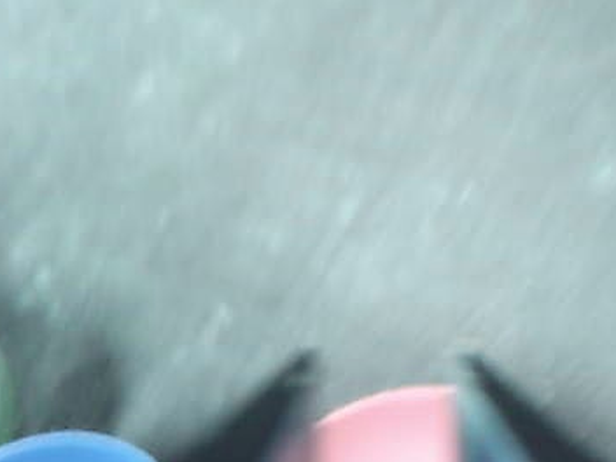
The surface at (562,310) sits 0.377 m from the camera.
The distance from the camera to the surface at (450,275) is 0.407 m.
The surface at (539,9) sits 0.492 m from the camera.
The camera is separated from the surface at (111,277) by 0.476 m.
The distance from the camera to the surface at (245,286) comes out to 0.444 m.
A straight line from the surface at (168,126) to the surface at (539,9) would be 0.253 m long.
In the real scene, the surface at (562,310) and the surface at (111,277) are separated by 0.259 m, point to point.
